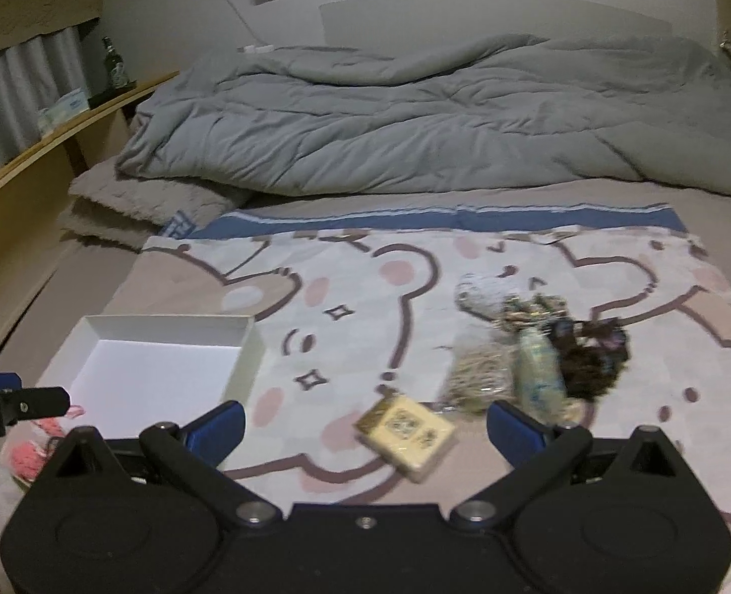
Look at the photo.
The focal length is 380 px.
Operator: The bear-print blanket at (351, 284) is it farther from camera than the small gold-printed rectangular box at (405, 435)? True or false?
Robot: true
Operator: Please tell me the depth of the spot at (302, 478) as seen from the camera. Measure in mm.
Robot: roughly 296 millimeters
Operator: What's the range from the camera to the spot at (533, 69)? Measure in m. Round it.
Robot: roughly 0.75 meters
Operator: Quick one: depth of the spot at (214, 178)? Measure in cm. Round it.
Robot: roughly 70 centimeters
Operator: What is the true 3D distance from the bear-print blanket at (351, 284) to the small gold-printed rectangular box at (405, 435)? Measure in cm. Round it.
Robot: roughly 24 centimeters
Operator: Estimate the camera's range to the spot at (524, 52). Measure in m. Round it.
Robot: roughly 0.77 meters
